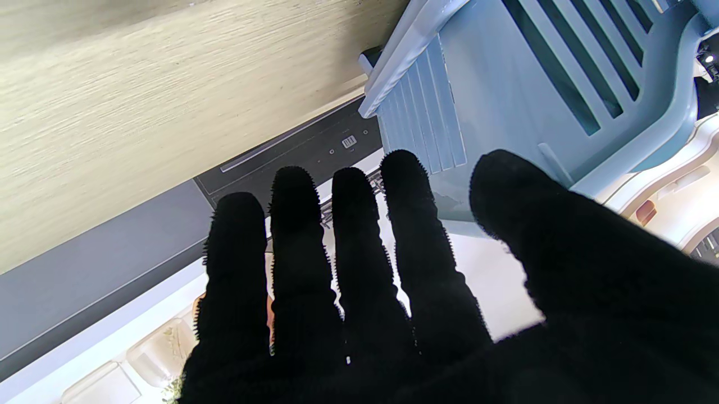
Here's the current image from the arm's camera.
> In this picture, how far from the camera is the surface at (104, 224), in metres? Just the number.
0.447
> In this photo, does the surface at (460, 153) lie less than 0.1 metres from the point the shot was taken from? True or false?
false
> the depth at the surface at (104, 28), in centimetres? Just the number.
15.0
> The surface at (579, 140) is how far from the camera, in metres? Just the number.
0.171
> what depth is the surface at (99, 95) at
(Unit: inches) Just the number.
7.5
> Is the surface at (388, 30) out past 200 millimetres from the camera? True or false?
true
